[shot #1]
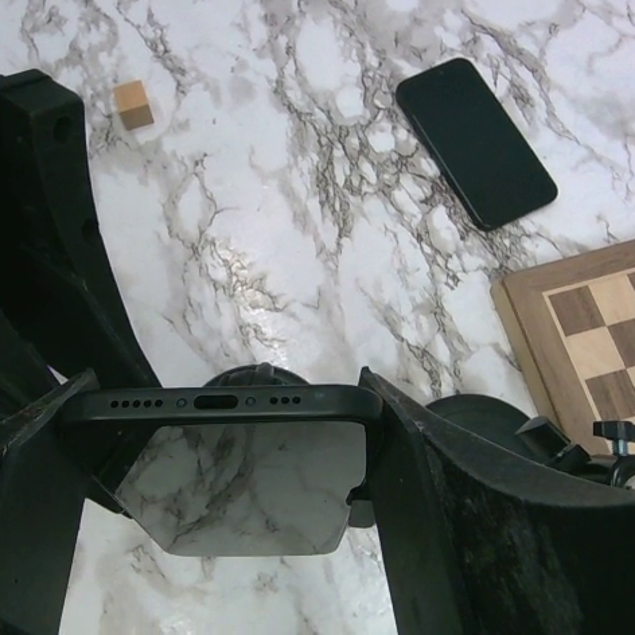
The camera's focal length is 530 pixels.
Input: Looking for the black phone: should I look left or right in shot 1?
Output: right
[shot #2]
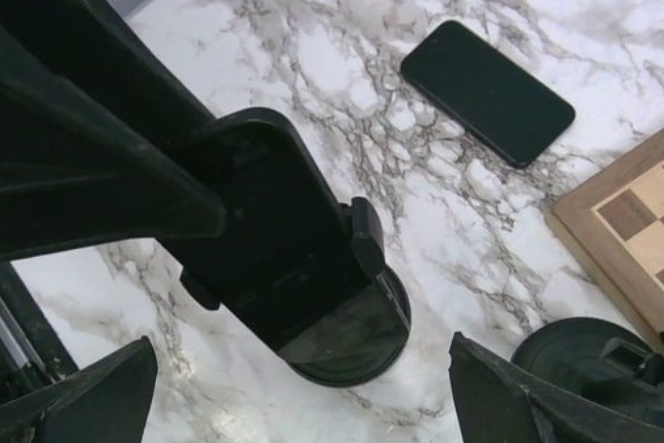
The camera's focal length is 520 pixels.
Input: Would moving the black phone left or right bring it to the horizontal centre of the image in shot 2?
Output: left
